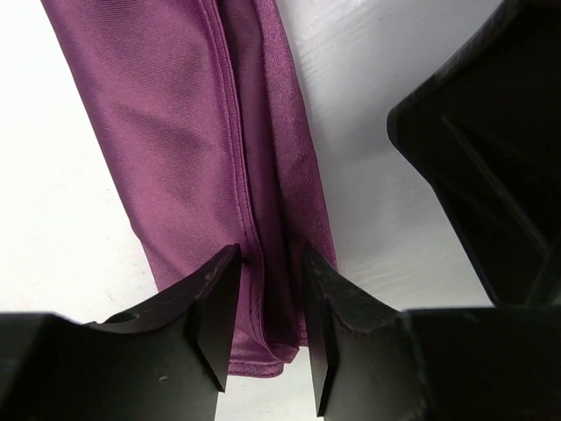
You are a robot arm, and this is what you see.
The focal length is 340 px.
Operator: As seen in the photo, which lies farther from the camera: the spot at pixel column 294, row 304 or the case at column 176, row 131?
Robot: spot at pixel column 294, row 304
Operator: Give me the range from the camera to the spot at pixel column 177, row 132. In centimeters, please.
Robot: 14.4
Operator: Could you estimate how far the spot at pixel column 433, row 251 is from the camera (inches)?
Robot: 6.3
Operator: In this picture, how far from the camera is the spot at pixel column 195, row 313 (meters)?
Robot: 0.084
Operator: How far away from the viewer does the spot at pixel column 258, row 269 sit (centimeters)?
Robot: 15.5
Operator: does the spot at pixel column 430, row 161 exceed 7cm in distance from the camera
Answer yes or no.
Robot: Yes.
